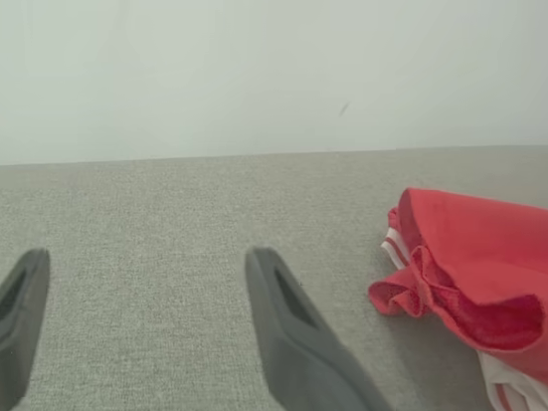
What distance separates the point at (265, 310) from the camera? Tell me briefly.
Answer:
Around 9.7 centimeters.
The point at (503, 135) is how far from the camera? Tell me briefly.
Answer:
The point at (503, 135) sits about 72.9 centimeters away.
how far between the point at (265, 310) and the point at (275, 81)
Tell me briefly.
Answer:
roughly 55.3 centimeters
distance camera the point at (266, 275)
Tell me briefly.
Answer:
The point at (266, 275) sits about 10.2 centimeters away.
